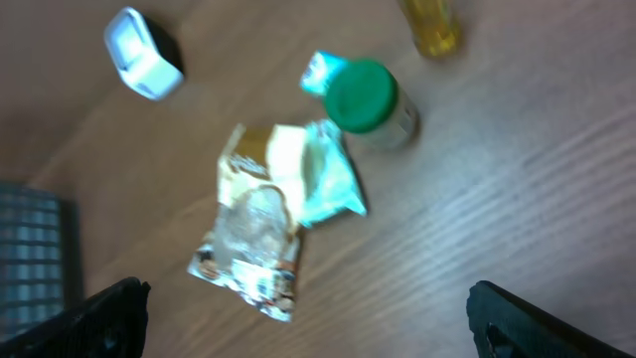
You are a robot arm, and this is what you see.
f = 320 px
Robot, how far are your fingertips from the jar at [370, 107] in inches? Return JSON.
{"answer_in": 8.3}

